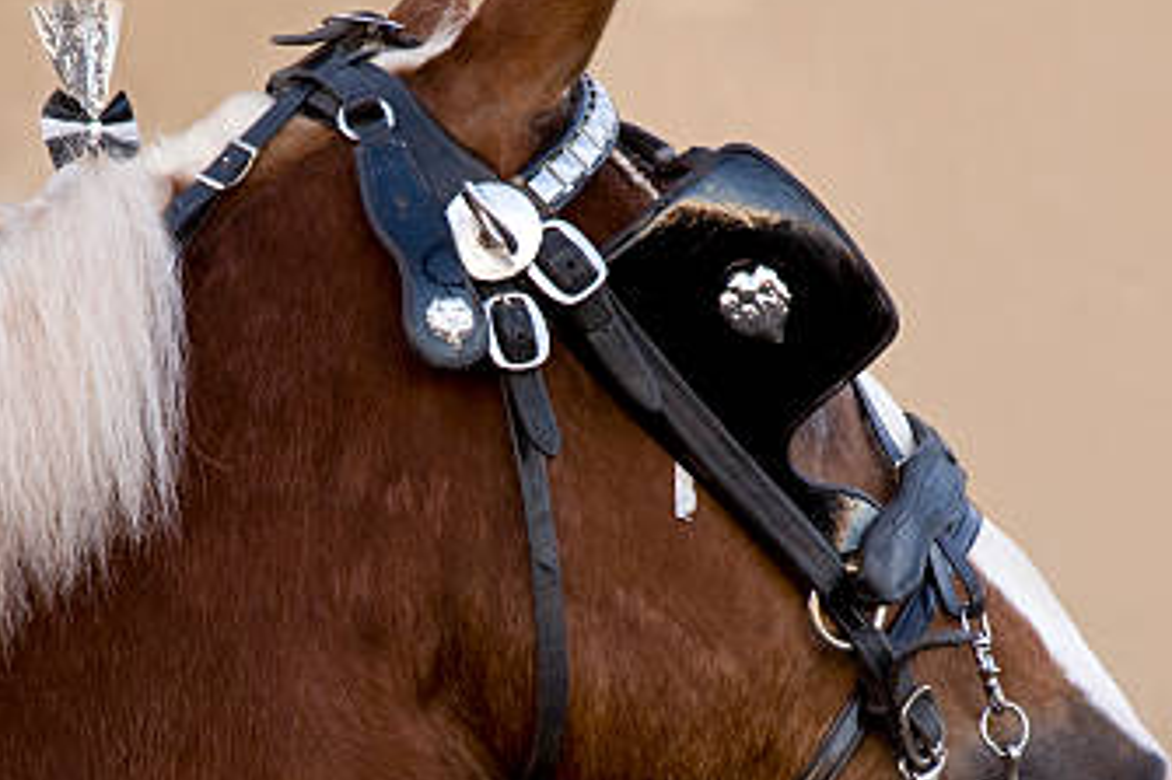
I want to know how far the black leather strap @ <540, 585> is from the blinker @ <757, 309>. Round it. Tell me briefly. It comes to 0.2 m.
0.2 m of clearance, enough for the blinker? Answer yes or no. yes
Give me the depth of the blinker. Round it. Tell me briefly. Approximately 1.9 m.
